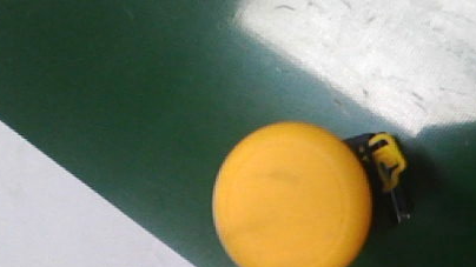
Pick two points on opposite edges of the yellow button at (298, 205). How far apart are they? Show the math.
Physical size ~ 3.9 cm
Edges: (213, 205), (370, 205)
Size in the image = 370 - 213 = 157 px
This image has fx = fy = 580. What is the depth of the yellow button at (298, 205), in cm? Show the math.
Depth = focal length * physical size / size in the image = 580 * 3.9 / 157 = 14.4 cm
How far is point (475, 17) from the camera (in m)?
0.19
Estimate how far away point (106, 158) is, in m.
0.23
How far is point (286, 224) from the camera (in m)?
0.14
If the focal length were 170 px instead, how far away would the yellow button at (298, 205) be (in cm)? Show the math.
Depth = focal length * physical size / size in the image = 170 * 3.9 / 157 = 4.2 cm
